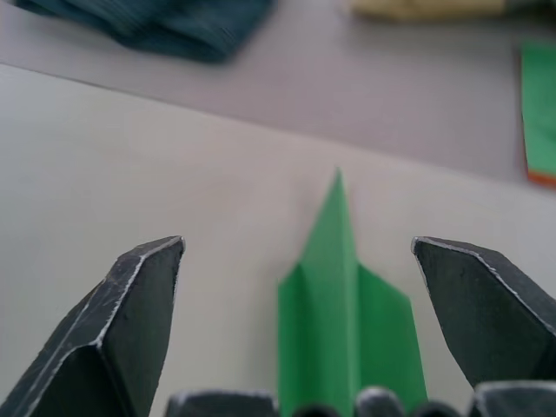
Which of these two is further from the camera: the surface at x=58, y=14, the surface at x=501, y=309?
surface at x=58, y=14
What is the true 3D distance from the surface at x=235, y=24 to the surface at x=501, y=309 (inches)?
12.6
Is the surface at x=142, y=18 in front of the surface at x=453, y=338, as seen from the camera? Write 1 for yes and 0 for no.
0
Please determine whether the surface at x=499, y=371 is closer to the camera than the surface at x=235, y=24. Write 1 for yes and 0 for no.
1
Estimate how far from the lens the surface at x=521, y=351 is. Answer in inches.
2.4
